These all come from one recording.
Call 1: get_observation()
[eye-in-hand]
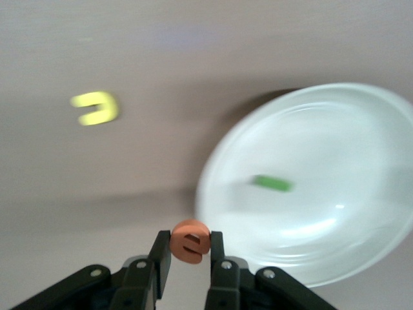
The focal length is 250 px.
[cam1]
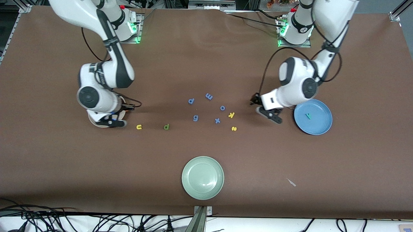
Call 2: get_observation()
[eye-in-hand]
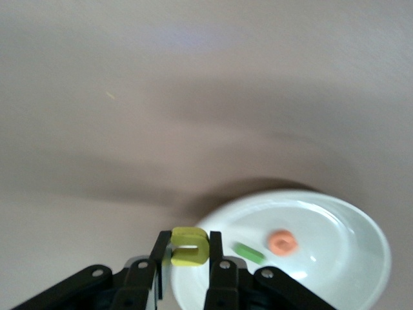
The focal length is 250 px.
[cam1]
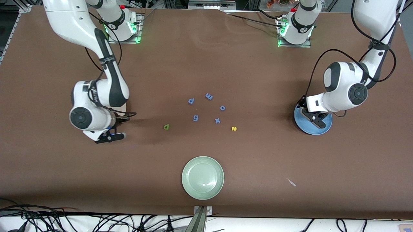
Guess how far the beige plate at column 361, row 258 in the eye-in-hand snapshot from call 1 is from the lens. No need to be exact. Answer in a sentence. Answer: Relative to the camera, the beige plate at column 361, row 258 in the eye-in-hand snapshot from call 1 sits at a depth of 10 in.
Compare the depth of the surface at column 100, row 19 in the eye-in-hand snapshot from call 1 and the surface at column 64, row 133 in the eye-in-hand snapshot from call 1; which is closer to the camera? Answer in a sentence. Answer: Between the surface at column 100, row 19 in the eye-in-hand snapshot from call 1 and the surface at column 64, row 133 in the eye-in-hand snapshot from call 1, the one more in the foreground is the surface at column 100, row 19 in the eye-in-hand snapshot from call 1.
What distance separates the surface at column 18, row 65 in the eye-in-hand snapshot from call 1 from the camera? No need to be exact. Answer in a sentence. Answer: By my estimate, the surface at column 18, row 65 in the eye-in-hand snapshot from call 1 is 7 in from the camera.
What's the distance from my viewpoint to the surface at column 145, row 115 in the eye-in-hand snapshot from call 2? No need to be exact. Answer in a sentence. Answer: The camera is separated from the surface at column 145, row 115 in the eye-in-hand snapshot from call 2 by 8 in.
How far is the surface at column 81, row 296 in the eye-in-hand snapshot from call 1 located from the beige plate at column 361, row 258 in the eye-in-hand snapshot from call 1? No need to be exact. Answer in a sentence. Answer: In the real scene, the surface at column 81, row 296 in the eye-in-hand snapshot from call 1 and the beige plate at column 361, row 258 in the eye-in-hand snapshot from call 1 are separated by 10 in, point to point.
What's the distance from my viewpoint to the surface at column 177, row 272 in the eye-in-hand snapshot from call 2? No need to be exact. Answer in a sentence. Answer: By my estimate, the surface at column 177, row 272 in the eye-in-hand snapshot from call 2 is 9 in from the camera.
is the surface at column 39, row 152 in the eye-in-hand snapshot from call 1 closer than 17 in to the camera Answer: Yes
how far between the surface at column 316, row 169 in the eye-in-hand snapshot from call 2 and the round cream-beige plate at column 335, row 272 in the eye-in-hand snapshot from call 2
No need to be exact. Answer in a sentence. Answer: A string stretched from the surface at column 316, row 169 in the eye-in-hand snapshot from call 2 to the round cream-beige plate at column 335, row 272 in the eye-in-hand snapshot from call 2 would measure 5 in.
